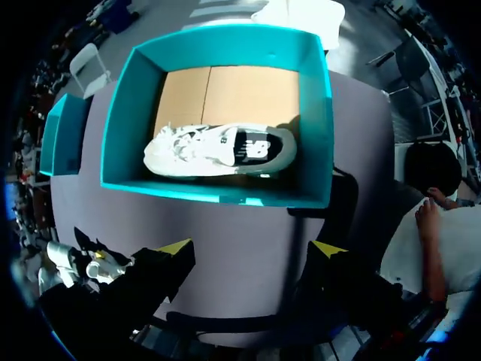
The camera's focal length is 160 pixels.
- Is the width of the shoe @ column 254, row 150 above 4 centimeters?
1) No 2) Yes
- 2
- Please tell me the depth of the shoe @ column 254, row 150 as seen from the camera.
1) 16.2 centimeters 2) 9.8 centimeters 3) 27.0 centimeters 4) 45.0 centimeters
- 3
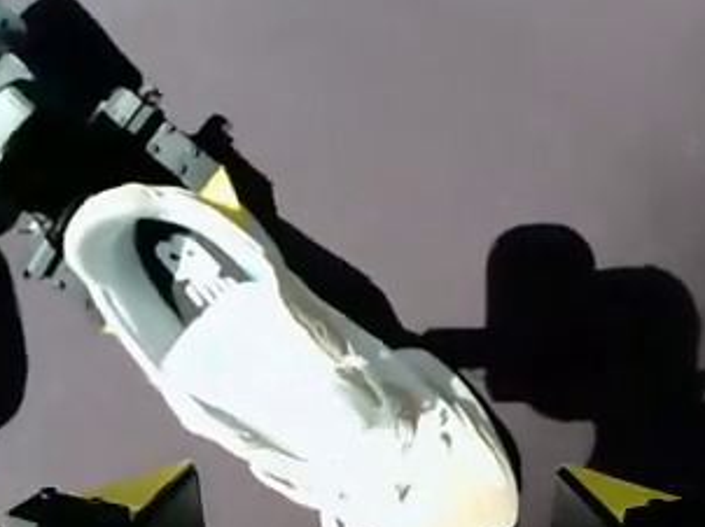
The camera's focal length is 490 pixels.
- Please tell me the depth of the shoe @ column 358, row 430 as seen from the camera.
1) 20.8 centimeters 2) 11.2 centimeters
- 1
